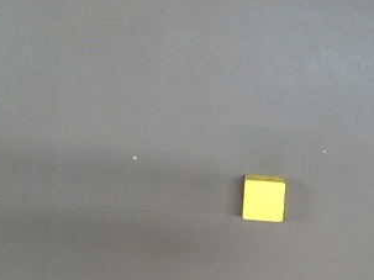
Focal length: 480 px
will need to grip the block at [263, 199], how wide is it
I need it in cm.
5.4 cm
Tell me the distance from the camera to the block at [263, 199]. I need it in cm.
58.5 cm
